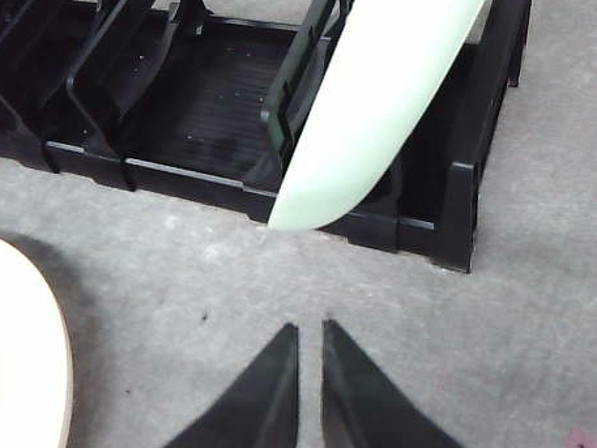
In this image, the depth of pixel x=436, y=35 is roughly 0.14 m.
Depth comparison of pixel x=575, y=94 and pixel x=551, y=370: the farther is pixel x=575, y=94.
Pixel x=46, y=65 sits 0.34 m from the camera.
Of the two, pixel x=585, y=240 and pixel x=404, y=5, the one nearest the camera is pixel x=404, y=5.
